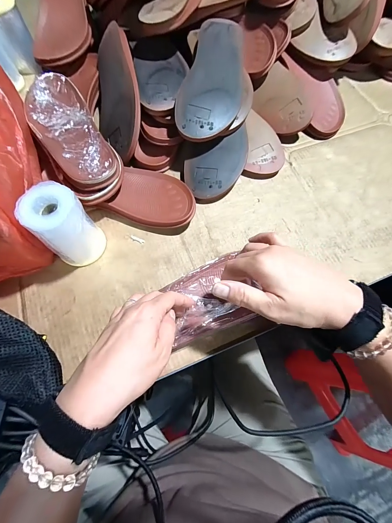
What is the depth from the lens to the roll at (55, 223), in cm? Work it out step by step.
Edge pixels: (26, 191), (101, 256)
Real span across the line of sight ≈ 13.1 cm
Span in the image = √((101 − 26)² + (256 − 191)²) = 99 px
Focal length ≈ 240 px
Distance = focal length × real span / span in the image = 240 × 13.1 / 99 = 31.8 cm
